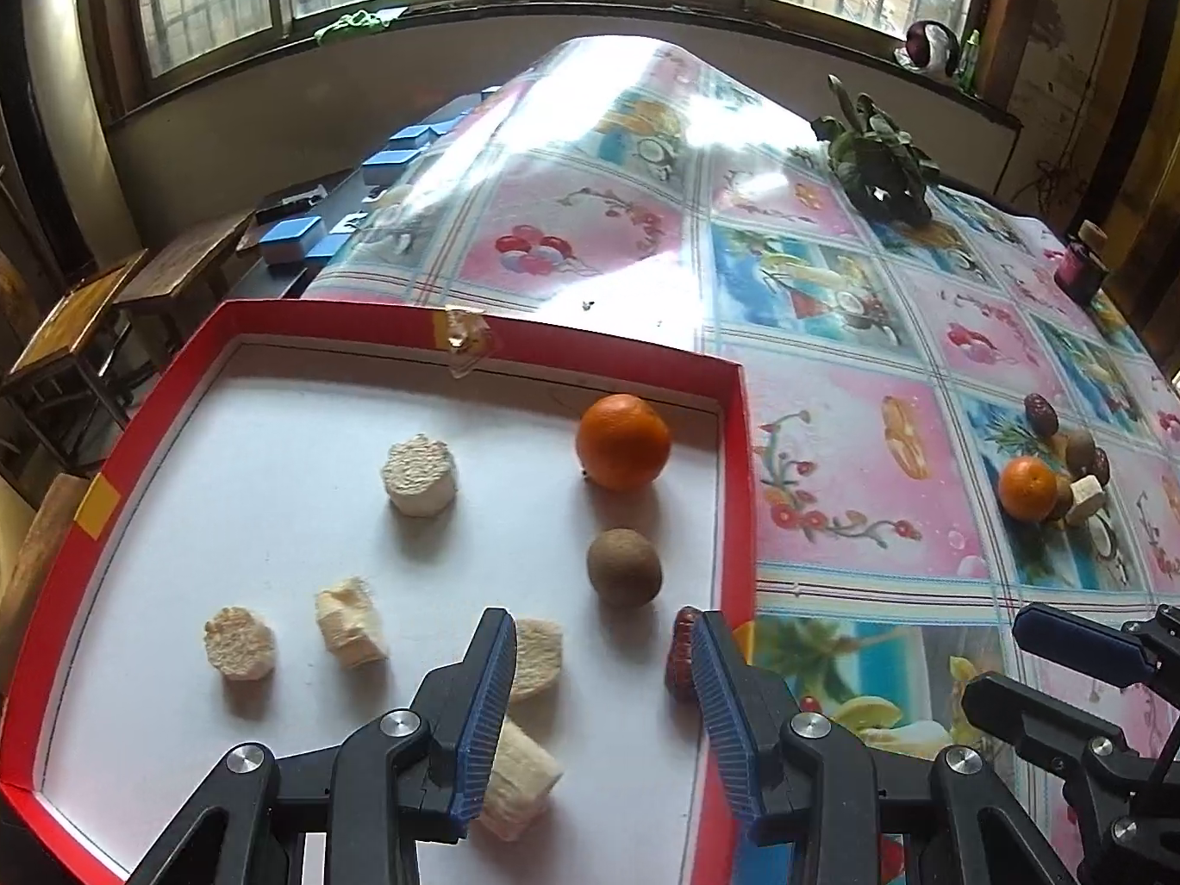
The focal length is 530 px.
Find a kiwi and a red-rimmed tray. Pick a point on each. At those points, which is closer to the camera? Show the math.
Kiwi: pixel (624, 564), depth ≈ 16.4 cm
Red-rimmed tray: pixel (241, 487), depth ≈ 18.5 cm
Comparison: 16.4 < 18.5
Answer: kiwi
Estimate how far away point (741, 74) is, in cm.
91.1
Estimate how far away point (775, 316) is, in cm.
28.1
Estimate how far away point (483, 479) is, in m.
0.199
